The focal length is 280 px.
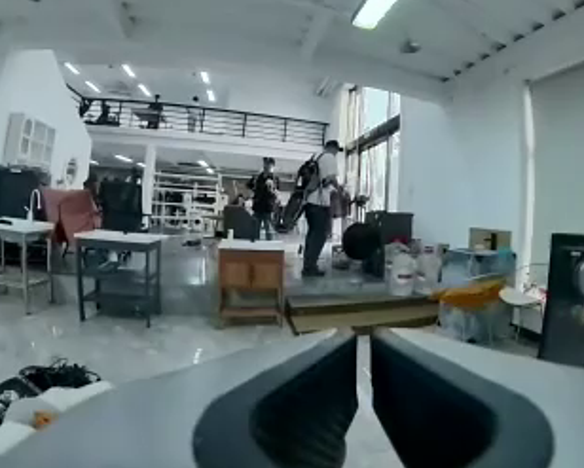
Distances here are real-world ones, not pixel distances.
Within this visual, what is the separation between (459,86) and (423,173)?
1.41 metres

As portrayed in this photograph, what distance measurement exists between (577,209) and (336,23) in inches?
116.11

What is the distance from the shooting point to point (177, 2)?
223.5 cm

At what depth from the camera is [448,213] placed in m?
3.39

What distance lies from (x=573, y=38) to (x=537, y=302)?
2359 mm

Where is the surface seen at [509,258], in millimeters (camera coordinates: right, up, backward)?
(2024, -309, -2252)

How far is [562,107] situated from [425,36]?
62.14 inches

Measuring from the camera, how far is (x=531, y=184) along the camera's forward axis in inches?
87.13

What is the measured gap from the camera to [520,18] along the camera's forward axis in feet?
5.09

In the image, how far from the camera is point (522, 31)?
67.46 inches

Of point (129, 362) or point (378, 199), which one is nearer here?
point (129, 362)

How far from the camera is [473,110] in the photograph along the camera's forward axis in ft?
9.14

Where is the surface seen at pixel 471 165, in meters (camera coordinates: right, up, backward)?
(2.131, 0.781, -2.926)

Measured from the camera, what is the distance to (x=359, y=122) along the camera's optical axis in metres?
6.52

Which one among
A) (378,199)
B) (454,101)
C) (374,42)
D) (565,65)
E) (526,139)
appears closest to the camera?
(565,65)

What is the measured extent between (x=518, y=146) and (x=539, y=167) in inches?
12.30

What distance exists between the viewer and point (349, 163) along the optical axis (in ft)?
22.59

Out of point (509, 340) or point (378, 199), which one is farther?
point (378, 199)

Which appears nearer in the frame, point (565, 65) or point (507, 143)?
point (565, 65)

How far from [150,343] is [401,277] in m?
2.64

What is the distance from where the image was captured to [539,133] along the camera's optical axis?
2.09 metres

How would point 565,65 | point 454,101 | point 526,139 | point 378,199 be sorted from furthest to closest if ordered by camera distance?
point 378,199
point 454,101
point 526,139
point 565,65

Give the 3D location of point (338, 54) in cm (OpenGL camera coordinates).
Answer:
(47.3, 210.9, -292.7)
